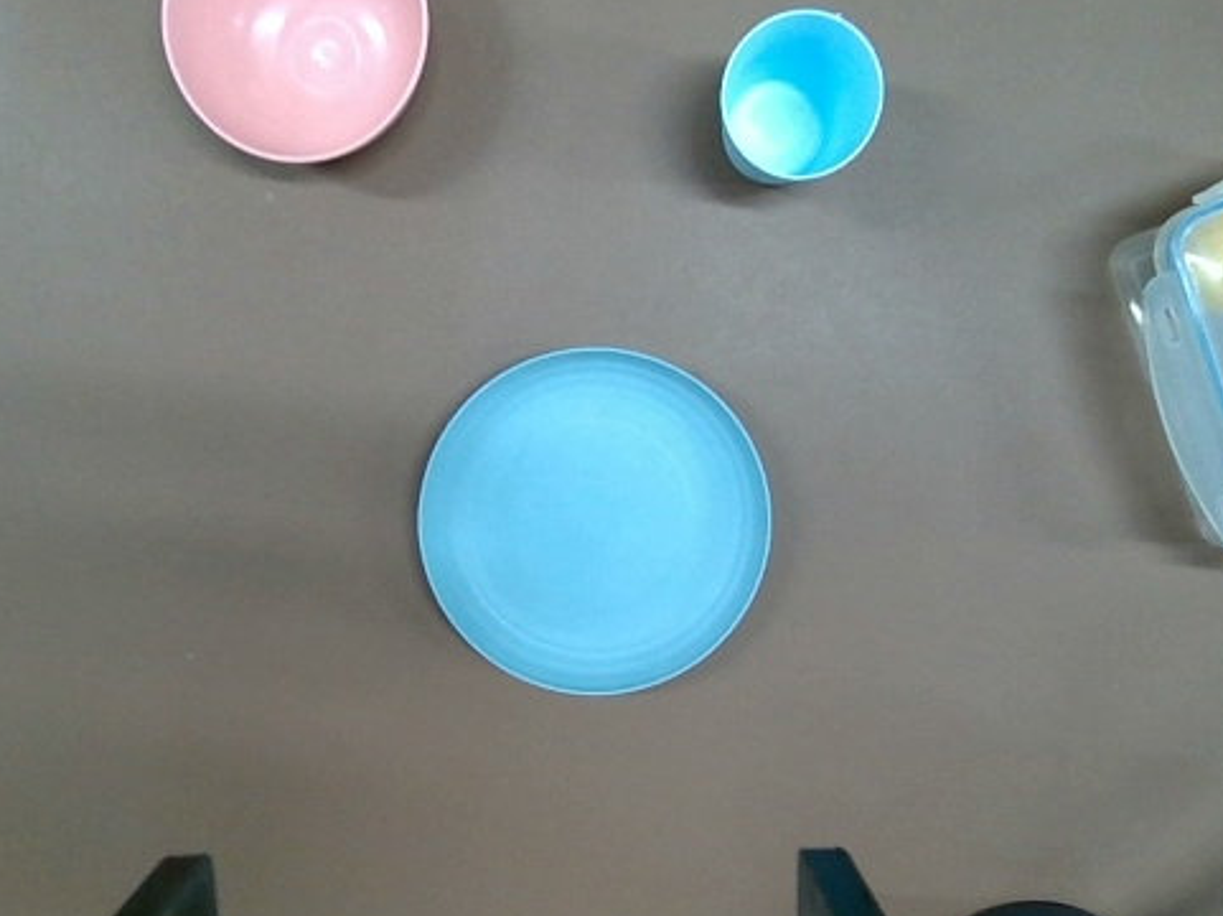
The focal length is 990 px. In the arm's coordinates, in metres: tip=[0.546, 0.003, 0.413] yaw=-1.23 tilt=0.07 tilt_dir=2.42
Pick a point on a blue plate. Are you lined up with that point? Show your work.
Blue plate: at (596, 512)
Spot straight below the gripper: (592, 502)
Error right in the image ~ 0.002 m
Error up in the image ~ -0.006 m
Image right, in the arm's axes = (cos(yaw), sin(yaw)) = (cos(-1.23), sin(-1.23)) = (0.334, -0.942)
Image up, in the arm's axes = (-sin(yaw), cos(yaw)) = (0.942, 0.334)
Move = error right * image right + error up * image up = 0.002 * (0.334, -0.942) + (-0.006) * (0.942, 0.334) = (-0.005, -0.004) m
New position = tip + move = (0.546, 0.003) + (-0.005, -0.004) = (0.541, -0.001) m
Distance to move = sqrt((-0.005)**2 + (-0.004)**2) = 0.006 m
Lined up (within 0.02 m)? 0.006 < 0.02, so yes
